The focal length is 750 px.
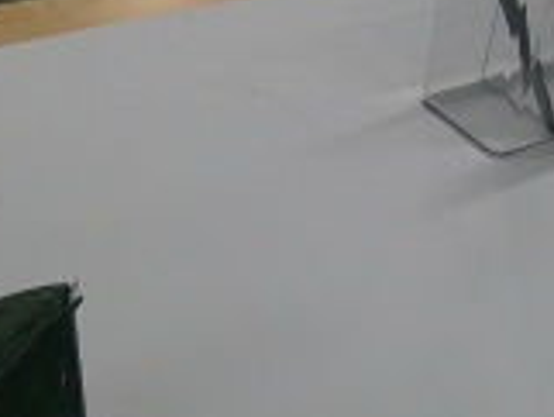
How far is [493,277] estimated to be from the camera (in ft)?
0.906

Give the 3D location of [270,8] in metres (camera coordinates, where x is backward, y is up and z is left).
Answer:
(-0.452, 0.116, 0.003)

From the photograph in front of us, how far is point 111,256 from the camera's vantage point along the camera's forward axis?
11.03 inches

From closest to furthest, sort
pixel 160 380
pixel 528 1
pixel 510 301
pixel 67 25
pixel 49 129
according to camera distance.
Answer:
pixel 160 380 < pixel 510 301 < pixel 528 1 < pixel 49 129 < pixel 67 25

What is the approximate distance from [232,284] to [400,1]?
0.268 meters

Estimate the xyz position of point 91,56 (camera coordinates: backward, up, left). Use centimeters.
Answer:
(-39.8, 7.7, 9.5)

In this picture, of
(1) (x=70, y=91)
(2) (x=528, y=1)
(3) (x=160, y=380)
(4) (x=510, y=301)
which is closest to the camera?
(3) (x=160, y=380)

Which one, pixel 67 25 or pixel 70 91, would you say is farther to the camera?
pixel 67 25

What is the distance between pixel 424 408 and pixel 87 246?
0.139 meters

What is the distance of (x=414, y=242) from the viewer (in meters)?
0.290

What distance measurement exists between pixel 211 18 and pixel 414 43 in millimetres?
116

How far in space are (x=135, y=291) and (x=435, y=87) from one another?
180mm

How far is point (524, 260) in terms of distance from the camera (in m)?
0.284

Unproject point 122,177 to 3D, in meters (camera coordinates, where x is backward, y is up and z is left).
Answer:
(-0.319, 0.012, 0.064)

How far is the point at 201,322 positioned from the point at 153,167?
0.307 ft

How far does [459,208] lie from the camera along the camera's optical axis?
30.8 centimetres

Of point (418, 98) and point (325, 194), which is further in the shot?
point (418, 98)

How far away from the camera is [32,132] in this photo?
0.342 meters

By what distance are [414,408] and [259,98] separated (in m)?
0.192

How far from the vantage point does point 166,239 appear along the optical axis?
28.8cm

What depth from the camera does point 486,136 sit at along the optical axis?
33.9 cm

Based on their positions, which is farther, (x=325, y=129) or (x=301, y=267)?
(x=325, y=129)

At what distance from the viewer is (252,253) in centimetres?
28.3
